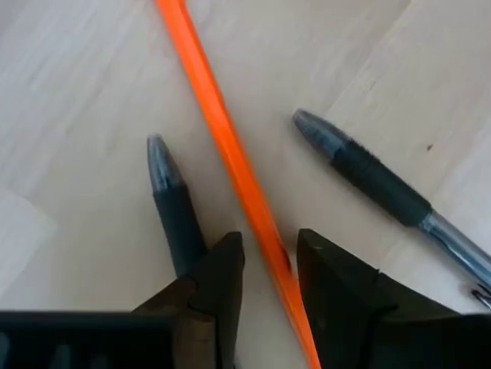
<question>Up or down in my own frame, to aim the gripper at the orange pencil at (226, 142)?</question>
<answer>Up</answer>
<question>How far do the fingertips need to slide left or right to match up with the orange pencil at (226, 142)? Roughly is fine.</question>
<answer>Left 1 cm</answer>
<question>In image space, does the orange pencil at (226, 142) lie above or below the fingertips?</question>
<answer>Above</answer>
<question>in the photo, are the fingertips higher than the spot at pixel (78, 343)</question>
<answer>Yes</answer>
